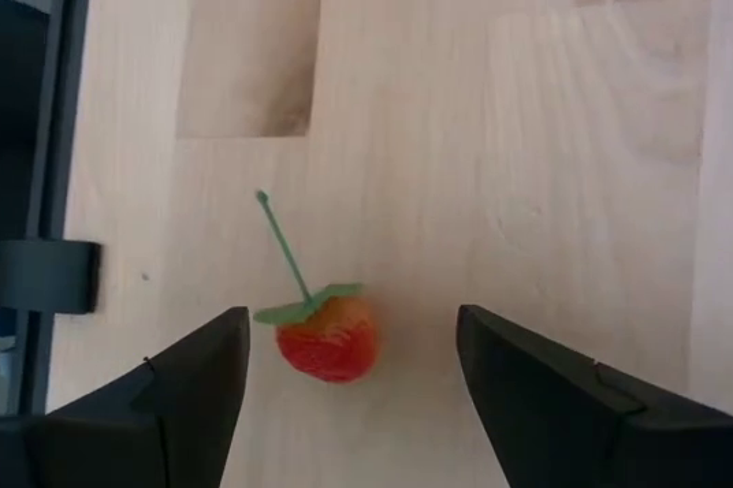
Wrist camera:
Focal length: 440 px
Taken left-right from the claw, the red fruit is located 6 millimeters to the left.
To be in line with the green stem, the fingertips should slide 25 millimeters to the left.
To be level with the green stem, the gripper must still advance 36 millimeters.
